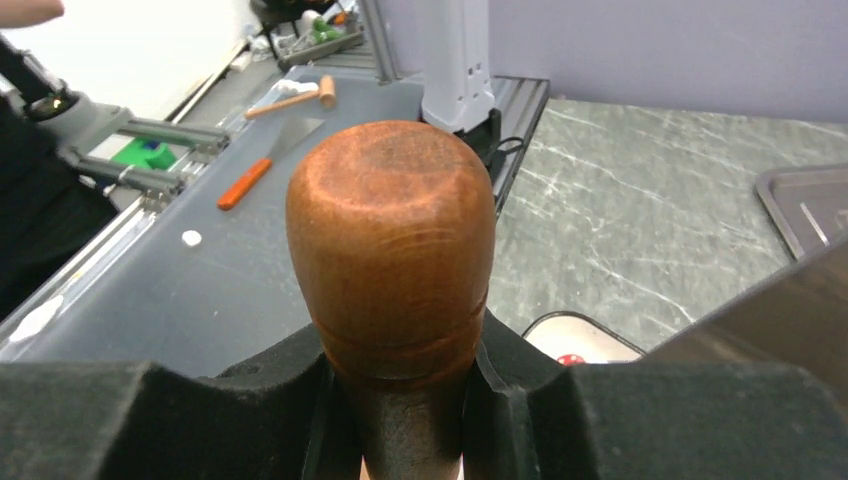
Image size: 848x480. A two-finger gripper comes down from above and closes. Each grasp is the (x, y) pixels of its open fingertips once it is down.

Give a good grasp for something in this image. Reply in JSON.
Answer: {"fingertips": [[557, 353], [577, 300]]}

